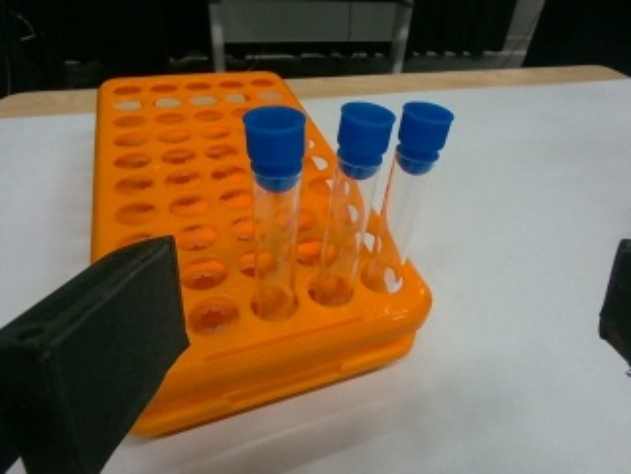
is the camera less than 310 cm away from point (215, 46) yes
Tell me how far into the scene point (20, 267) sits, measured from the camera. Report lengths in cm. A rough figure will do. approximately 24 cm
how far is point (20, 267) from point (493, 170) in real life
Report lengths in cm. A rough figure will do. approximately 32 cm
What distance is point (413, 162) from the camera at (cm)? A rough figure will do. approximately 14 cm
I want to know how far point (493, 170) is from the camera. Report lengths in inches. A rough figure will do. approximately 13 in
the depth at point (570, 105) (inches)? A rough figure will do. approximately 18 in
